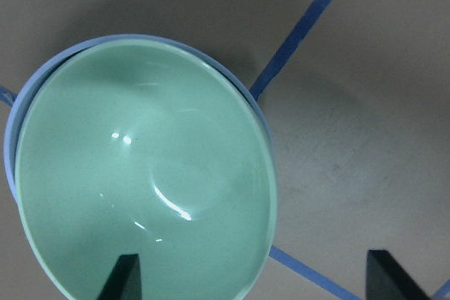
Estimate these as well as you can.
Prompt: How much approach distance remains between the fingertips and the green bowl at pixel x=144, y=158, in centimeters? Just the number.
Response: 12.6

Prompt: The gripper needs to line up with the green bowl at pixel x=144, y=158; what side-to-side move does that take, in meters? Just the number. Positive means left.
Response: 0.067

